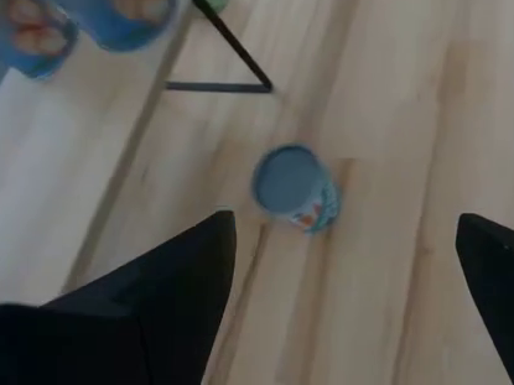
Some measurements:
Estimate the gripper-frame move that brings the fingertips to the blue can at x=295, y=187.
2.9 cm left, 7.4 cm down, 20.8 cm forward
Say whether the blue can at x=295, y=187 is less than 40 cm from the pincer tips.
yes
